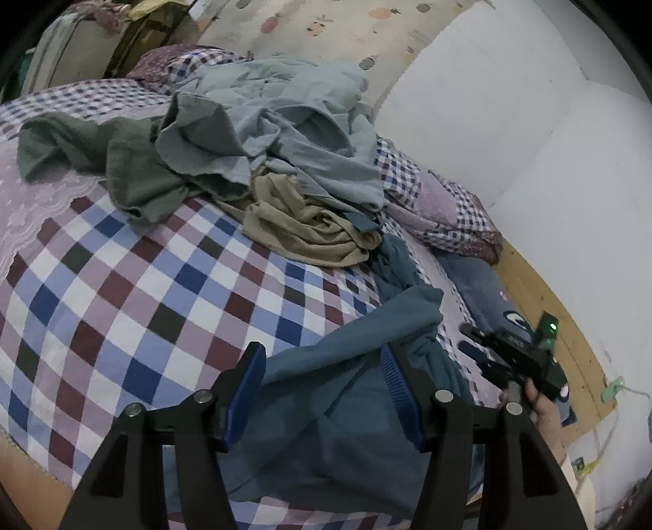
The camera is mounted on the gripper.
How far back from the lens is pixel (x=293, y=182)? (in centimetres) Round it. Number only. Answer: 35
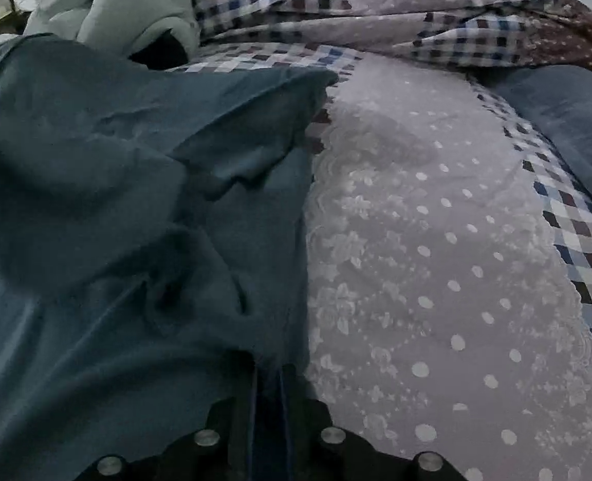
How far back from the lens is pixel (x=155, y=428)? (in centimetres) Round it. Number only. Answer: 10
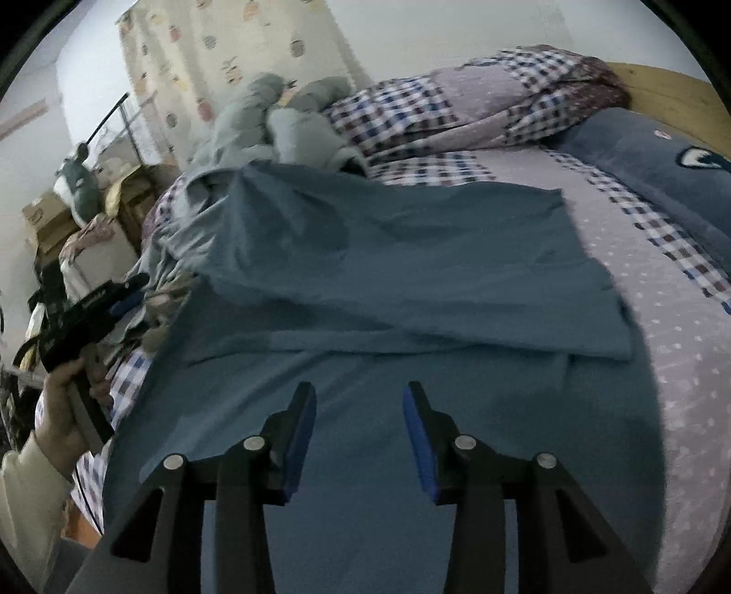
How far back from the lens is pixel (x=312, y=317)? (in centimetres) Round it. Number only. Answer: 26
